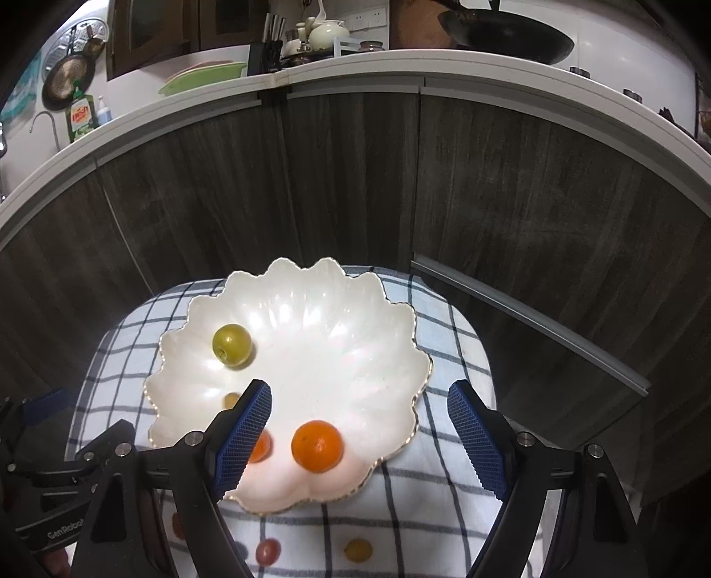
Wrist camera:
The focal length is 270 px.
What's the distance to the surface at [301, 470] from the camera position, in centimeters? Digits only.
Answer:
20.8
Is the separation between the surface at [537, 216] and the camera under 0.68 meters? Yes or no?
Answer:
yes
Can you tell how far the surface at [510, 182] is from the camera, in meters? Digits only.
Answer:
0.323
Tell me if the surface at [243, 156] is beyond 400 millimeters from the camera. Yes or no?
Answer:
yes
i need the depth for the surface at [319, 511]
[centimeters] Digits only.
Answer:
19.0
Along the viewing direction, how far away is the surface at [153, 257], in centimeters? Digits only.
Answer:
46.9
